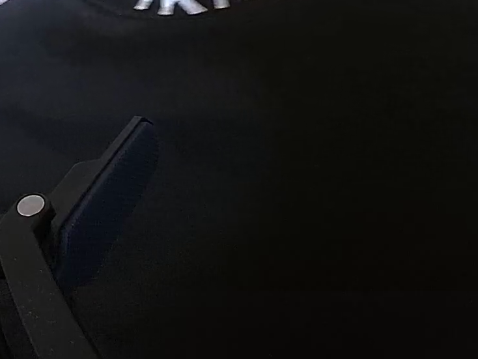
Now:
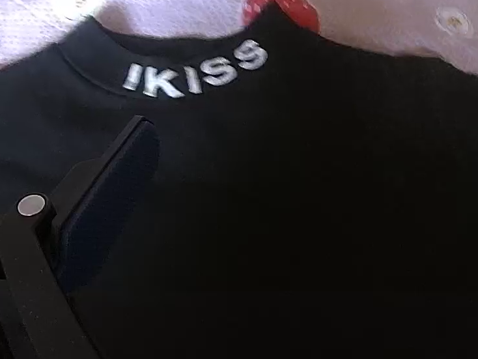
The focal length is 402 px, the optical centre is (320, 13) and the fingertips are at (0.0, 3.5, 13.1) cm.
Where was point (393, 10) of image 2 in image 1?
out of view
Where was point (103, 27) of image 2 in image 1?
out of view
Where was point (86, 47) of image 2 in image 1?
out of view
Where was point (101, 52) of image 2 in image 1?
out of view
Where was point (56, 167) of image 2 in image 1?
[56, 109]
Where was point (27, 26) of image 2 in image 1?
out of view
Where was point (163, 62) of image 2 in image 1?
out of view
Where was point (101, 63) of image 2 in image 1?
out of view
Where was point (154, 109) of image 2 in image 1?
[172, 33]
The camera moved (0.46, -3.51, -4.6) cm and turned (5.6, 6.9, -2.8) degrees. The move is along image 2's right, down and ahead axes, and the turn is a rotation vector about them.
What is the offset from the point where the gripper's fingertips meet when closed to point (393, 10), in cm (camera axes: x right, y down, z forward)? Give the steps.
Match in image 1: out of view, so can't triangulate
Depth ≈ 32.5 cm
Right of the camera = (x − centre x) × depth / focal length = (393 − 320) × 32.5 / 402 = 5.9 cm
Down from the camera = (y − centre y) × depth / focal length = (10 − 13) × 32.5 / 402 = -0.2 cm
From the fingertips = (right, down, depth) − fingertips = (5.9, -0.2, 32.5) − (0.0, 3.5, 13.1) = (5.9, -3.7, 19.4) cm
Would the fingertips close on that exact spot? no
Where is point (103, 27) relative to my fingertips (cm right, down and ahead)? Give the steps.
Match in image 1: out of view, so can't triangulate
Depth ≈ 23.7 cm
Right of the camera ≈ -14.3 cm
Down from the camera ≈ 1.0 cm
From the fingertips = (right, down, depth) − fingertips = (-14.3, 1.0, 23.7) − (0.0, 3.5, 13.1) = (-14.3, -2.5, 10.6) cm
Would the fingertips close on that exact spot? no
